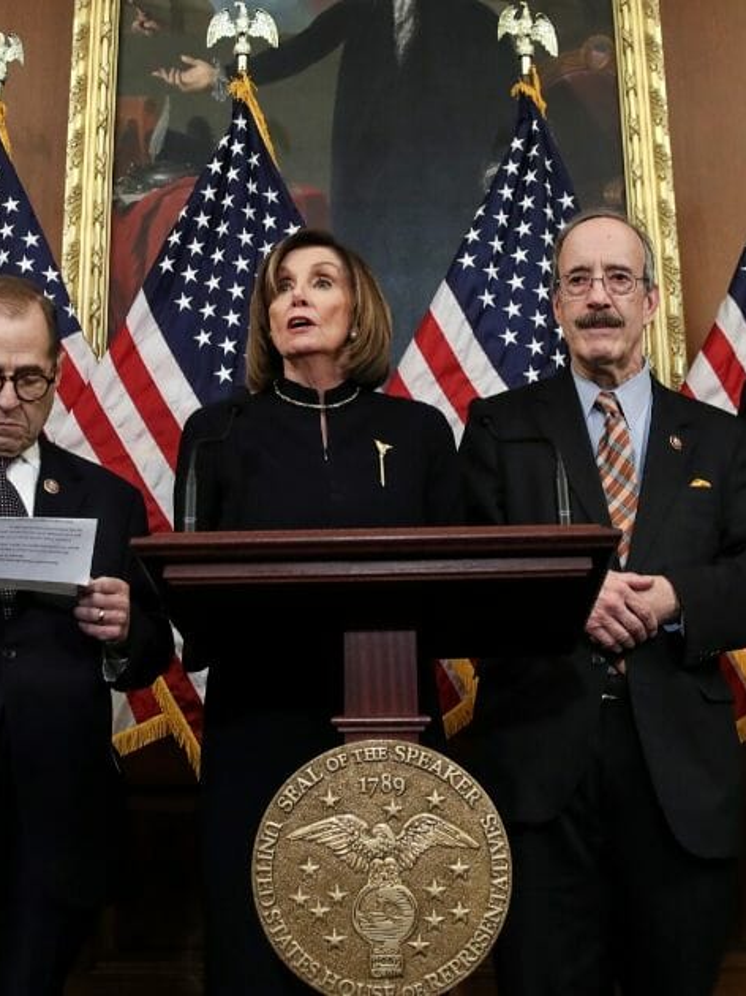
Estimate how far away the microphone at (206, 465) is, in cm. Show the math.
Edges: (213, 402), (192, 532)
Real size parallel to the image plane ≈ 21.6 cm
Size in the image = √((213 − 192)² + (532 − 402)²) = 132 px
Focal length ≈ 1410 px
Depth = focal length × real size / size in the image = 1410 × 21.6 / 132 = 230.7 cm
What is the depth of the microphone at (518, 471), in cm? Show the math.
Edges: (498, 421), (498, 524)
Real size parallel to the image plane ≈ 16.0 cm
Size in the image = 524 − 421 = 103 px
Depth = focal length × real size / size in the image = 1410 × 16.0 / 103 = 219.0 cm
